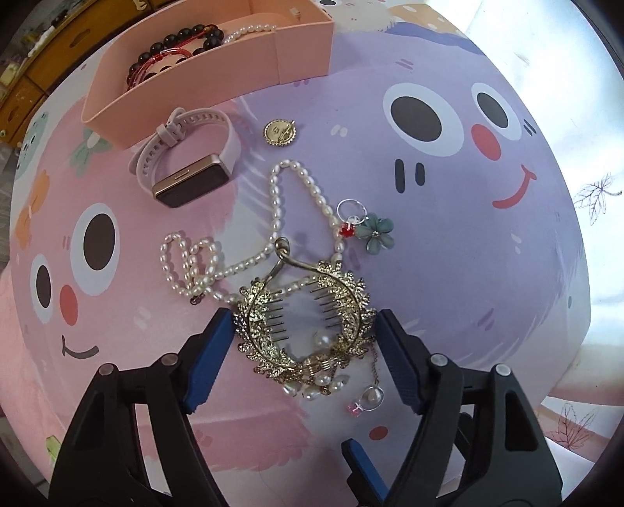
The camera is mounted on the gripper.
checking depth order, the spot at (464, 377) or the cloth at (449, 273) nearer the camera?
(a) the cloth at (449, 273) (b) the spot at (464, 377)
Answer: b
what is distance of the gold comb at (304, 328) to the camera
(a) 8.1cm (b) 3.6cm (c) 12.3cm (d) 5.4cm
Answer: c
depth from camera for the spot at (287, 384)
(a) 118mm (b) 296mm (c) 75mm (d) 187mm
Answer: a
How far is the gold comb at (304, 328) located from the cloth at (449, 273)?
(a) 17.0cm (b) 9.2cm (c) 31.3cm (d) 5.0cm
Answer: b
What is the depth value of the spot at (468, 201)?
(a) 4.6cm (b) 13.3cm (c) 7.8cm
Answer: b
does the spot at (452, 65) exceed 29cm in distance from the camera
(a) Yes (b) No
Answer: b
